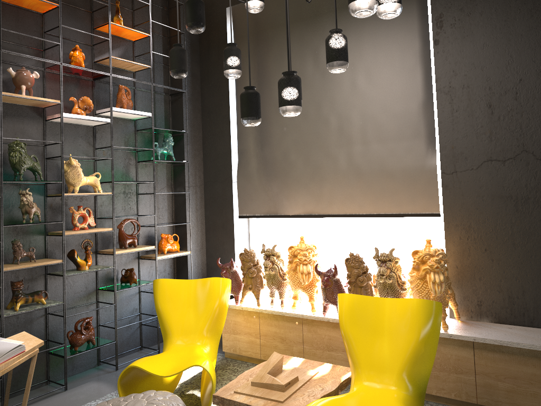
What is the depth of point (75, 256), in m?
4.121
